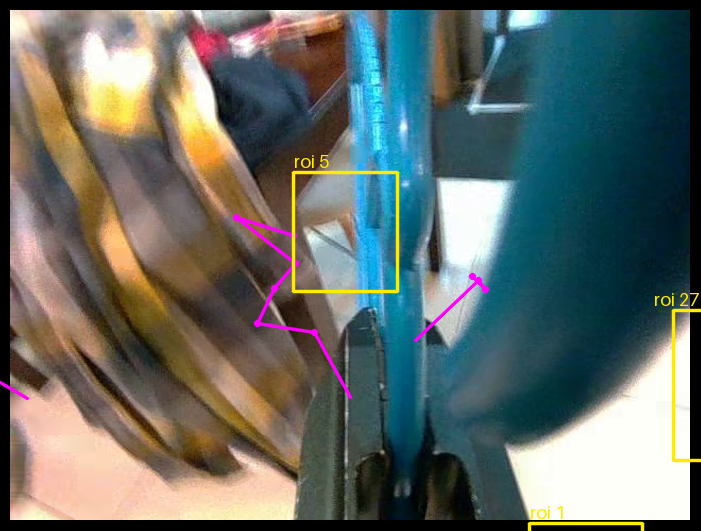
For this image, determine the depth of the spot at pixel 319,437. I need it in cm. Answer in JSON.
{"answer_cm": 7.0}
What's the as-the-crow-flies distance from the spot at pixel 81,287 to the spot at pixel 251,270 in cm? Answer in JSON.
{"answer_cm": 11.6}
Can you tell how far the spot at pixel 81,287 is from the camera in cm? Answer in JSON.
{"answer_cm": 28.9}
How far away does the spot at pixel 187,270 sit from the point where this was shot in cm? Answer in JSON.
{"answer_cm": 30.9}
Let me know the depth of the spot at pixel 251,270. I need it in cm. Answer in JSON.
{"answer_cm": 34.2}
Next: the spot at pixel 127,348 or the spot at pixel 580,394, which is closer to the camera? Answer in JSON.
{"answer": "spot at pixel 580,394"}
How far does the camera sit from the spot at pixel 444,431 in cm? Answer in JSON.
{"answer_cm": 6.9}
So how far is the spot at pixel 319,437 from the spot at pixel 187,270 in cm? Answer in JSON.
{"answer_cm": 26.5}
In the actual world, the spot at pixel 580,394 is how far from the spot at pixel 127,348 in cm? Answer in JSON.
{"answer_cm": 32.9}
